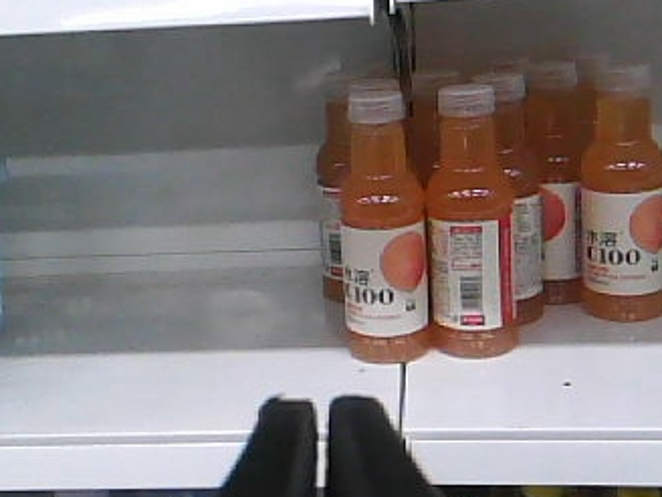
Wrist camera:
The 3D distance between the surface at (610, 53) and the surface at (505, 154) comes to 0.22 m.
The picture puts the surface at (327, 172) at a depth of 0.83 m.
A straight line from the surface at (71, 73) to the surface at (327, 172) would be 0.28 m long.
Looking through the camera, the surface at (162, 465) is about 0.65 m away.
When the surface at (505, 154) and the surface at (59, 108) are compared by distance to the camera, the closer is the surface at (505, 154).
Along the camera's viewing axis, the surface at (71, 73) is 0.94 m out.
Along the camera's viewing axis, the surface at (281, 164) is 0.94 m out.
